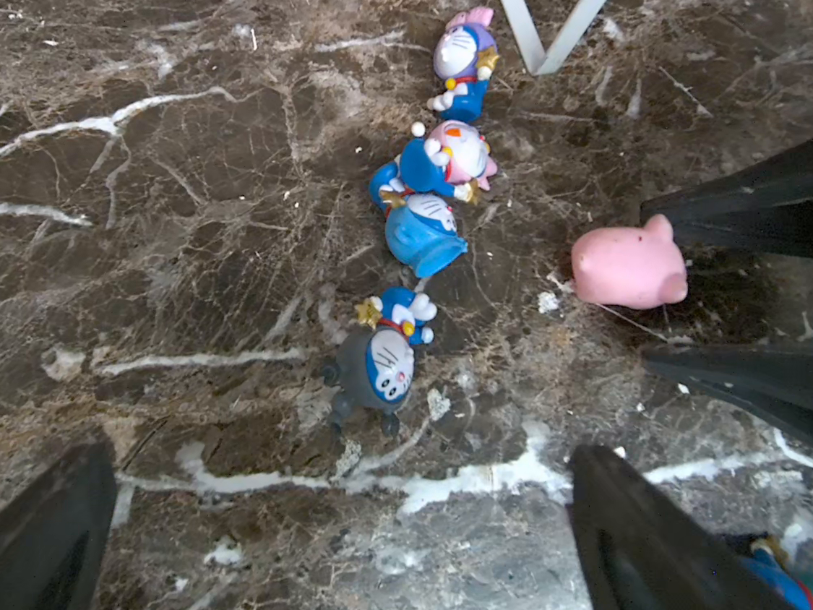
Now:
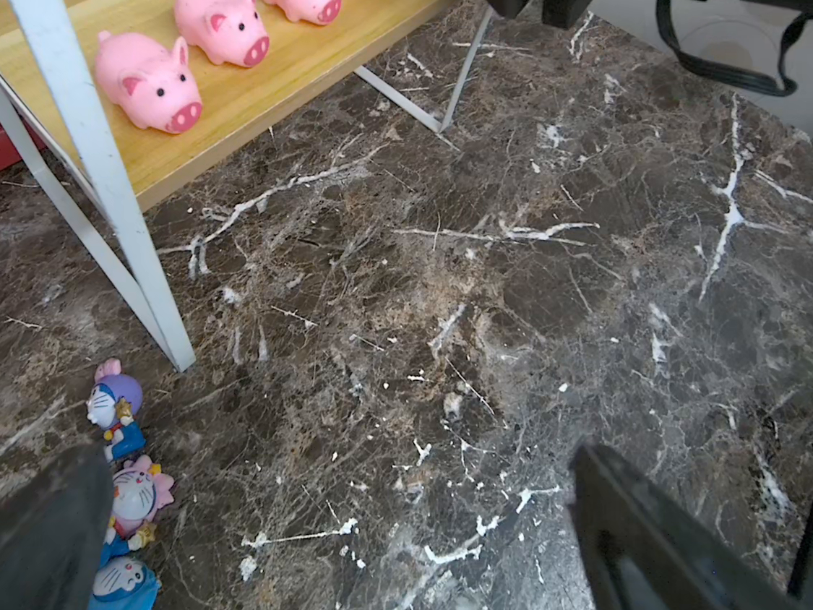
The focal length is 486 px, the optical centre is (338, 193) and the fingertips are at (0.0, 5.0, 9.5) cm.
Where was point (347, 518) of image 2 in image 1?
[681, 332]
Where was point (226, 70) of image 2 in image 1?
out of view
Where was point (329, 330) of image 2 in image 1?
[728, 131]
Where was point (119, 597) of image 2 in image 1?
[436, 227]
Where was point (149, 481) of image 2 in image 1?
[485, 148]
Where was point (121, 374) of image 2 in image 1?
[486, 29]
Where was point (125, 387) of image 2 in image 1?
[489, 41]
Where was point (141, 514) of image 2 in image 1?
[473, 172]
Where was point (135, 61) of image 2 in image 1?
out of view
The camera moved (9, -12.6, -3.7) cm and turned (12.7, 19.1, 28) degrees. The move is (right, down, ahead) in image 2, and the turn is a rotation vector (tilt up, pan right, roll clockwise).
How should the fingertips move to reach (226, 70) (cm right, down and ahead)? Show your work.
Same point in image 1: out of view, so can't triangulate
Depth by eye ≈ 23.3 cm
Right of the camera ≈ -5.4 cm
Down from the camera ≈ -5.5 cm
From the fingertips = (right, down, depth) − fingertips = (-5.4, -5.5, 23.3) − (0.0, 5.0, 9.5) = (-5.4, -10.5, 13.8) cm
Between the fingers? no
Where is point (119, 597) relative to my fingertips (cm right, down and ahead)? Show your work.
Same point in image 1: (436, 227)
Lens distortion: small, but non-square pixels can throw off triangulation
Depth by eye ≈ 22.4 cm
Right of the camera ≈ -10.1 cm
Down from the camera ≈ 17.5 cm
From the fingertips = (right, down, depth) − fingertips = (-10.1, 17.5, 22.4) − (0.0, 5.0, 9.5) = (-10.1, 12.5, 12.9) cm
Between the fingers? no
